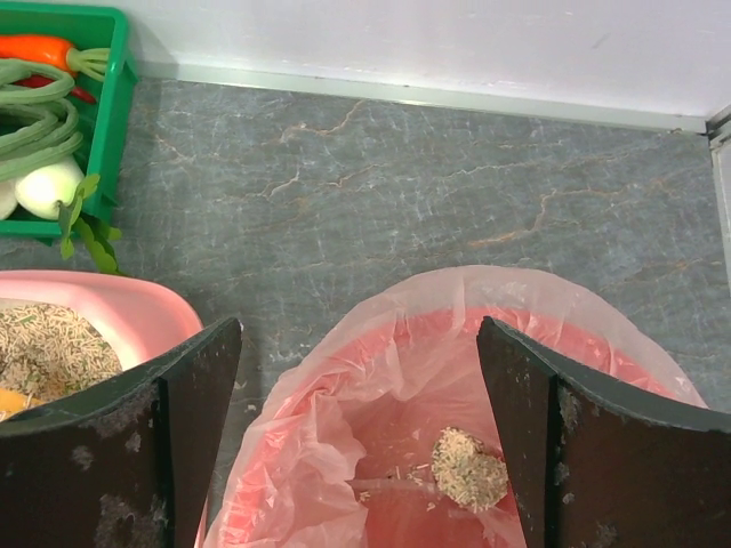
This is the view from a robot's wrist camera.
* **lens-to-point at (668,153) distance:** 522 mm
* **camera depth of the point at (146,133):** 487 mm
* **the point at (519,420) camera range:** 113 mm
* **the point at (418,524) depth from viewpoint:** 392 mm
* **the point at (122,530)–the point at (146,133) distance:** 495 mm
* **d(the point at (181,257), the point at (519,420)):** 413 mm
